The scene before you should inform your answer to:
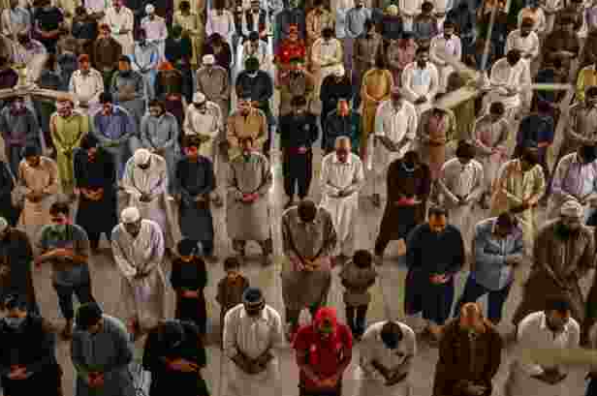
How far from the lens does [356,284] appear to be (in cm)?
539

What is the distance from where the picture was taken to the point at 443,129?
7268 millimetres

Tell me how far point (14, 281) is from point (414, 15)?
8.72 m

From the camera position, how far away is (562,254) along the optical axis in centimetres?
543

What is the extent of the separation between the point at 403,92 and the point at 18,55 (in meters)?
4.43

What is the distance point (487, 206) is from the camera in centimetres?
782

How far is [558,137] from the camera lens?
9303 mm

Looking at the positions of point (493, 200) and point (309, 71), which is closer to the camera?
point (493, 200)

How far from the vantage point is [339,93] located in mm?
8156

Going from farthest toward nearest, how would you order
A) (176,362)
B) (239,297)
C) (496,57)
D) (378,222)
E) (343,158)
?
(496,57) > (378,222) > (343,158) > (239,297) > (176,362)

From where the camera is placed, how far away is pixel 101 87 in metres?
8.04

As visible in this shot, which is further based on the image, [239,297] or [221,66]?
[221,66]

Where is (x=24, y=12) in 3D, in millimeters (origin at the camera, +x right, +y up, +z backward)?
(-4533, 3077, -10712)

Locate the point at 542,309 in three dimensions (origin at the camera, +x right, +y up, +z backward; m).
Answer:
(1.88, -0.86, -5.50)

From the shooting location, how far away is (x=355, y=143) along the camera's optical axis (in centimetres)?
778

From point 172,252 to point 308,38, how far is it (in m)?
4.87

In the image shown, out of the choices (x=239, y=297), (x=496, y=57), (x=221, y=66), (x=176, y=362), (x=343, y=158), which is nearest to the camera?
(x=176, y=362)

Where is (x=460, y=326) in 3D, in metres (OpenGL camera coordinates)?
(1.04, -0.82, -4.53)

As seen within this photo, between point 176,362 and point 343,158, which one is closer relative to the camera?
point 176,362

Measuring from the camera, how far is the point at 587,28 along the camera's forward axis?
11218 mm

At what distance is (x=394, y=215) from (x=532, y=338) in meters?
2.18

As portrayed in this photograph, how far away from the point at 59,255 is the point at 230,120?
252 cm

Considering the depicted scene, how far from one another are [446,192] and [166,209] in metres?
2.73
